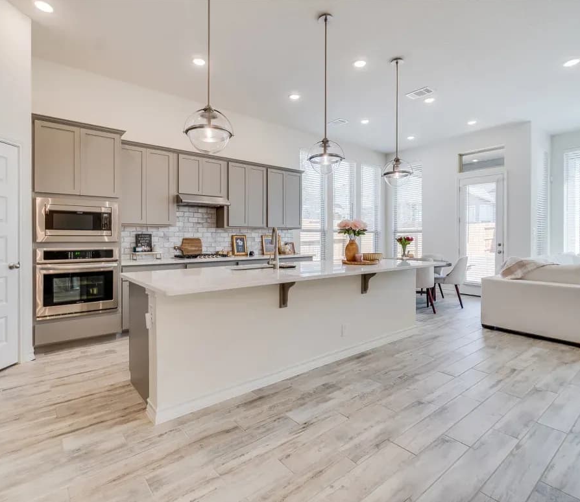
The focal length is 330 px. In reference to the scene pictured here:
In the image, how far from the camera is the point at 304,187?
6.55 metres

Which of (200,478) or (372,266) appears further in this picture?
(372,266)

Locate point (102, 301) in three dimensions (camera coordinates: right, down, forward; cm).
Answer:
(-214, 58, 378)

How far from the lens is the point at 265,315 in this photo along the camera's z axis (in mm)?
2725

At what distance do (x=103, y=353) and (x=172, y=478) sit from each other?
2259 mm

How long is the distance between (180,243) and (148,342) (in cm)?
281

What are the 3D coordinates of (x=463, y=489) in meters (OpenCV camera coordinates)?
(0.82, 1.13, 1.58)

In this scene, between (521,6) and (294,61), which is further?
(294,61)

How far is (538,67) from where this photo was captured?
13.2ft

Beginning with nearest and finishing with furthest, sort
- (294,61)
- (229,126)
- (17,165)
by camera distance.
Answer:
(229,126) < (17,165) < (294,61)

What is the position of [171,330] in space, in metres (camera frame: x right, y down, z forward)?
(-0.79, 0.53, 2.21)

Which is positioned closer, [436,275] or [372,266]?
[372,266]

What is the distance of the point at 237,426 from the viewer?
2110mm

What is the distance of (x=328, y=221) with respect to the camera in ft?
22.8

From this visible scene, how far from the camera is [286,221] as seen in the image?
584 centimetres

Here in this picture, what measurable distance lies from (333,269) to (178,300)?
1.45 meters

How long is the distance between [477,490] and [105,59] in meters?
5.02

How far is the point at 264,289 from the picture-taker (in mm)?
2720

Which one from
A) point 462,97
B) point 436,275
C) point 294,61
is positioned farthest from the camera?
point 436,275

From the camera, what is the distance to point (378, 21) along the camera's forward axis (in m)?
3.18

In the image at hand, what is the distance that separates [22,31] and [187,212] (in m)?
2.58

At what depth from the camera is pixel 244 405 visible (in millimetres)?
2371

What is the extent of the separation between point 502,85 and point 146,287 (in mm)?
5114
